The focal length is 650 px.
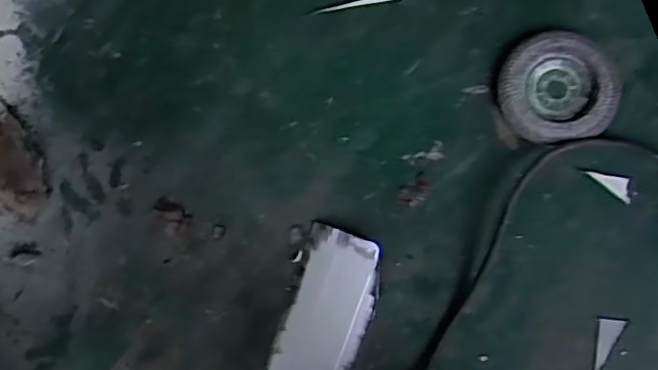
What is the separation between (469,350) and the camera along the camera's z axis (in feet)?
1.76

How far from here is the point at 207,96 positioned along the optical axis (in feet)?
1.94

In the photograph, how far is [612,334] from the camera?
1.694ft

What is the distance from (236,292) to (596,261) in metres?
0.30

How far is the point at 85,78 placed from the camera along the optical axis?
60.7cm

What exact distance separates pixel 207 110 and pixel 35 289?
0.23m

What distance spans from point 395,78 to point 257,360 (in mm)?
270

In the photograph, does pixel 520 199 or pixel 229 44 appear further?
pixel 229 44

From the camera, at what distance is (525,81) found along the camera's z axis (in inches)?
21.02

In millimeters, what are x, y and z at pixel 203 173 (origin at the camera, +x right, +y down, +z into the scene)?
(-112, -11, 584)

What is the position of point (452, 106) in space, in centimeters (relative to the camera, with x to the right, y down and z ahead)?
(10.4, -6.6, 55.2)

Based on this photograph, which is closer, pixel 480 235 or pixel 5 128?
pixel 480 235

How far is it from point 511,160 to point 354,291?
170mm

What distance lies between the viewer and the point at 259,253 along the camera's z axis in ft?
1.87

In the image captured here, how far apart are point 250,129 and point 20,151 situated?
21.2 centimetres

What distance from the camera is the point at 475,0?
0.55m

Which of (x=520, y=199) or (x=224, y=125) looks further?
(x=224, y=125)

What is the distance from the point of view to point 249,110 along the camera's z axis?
1.918 ft

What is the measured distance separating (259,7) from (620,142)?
0.33m

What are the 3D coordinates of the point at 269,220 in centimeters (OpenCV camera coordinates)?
(-5.2, 3.1, 57.0)

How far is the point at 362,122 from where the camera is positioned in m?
0.56
